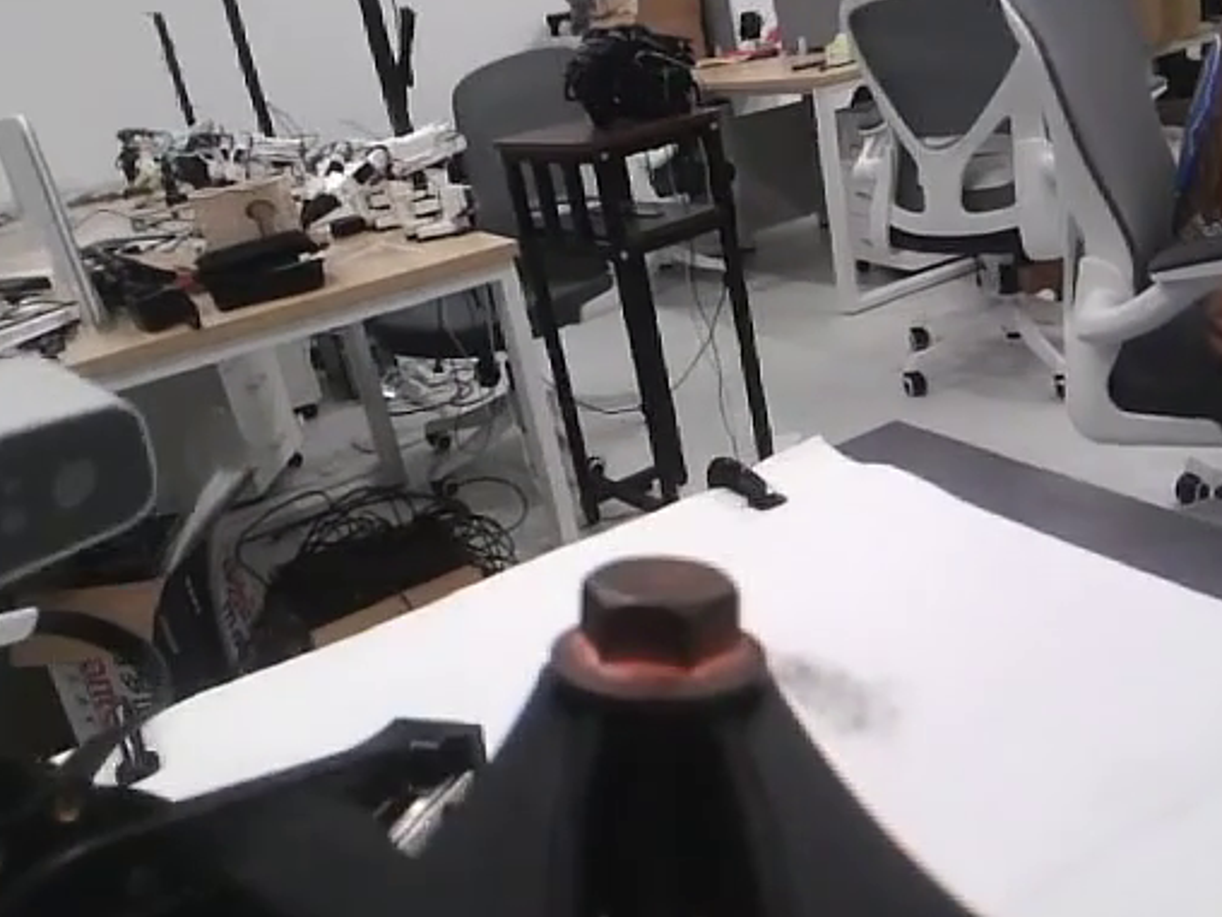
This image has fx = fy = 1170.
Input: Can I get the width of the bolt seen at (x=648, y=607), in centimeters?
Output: 1.5 cm
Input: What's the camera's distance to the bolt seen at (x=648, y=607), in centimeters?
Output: 10.8 cm
